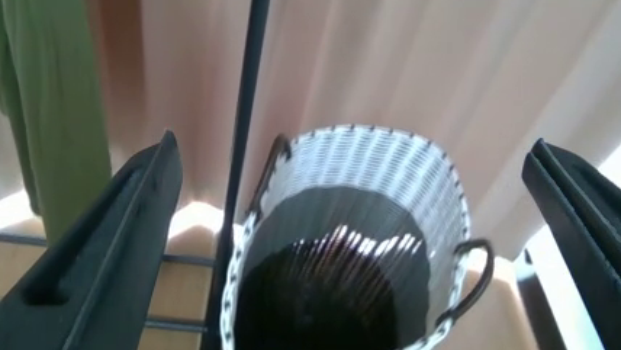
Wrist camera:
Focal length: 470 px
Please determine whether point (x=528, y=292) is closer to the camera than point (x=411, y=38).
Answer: nope
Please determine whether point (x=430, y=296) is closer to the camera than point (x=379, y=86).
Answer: yep
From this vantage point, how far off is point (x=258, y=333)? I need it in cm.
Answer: I'd say 87.9 cm.
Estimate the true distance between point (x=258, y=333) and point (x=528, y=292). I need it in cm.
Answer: It's about 69.8 cm.
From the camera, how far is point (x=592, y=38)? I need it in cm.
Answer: Its depth is about 86.7 cm.
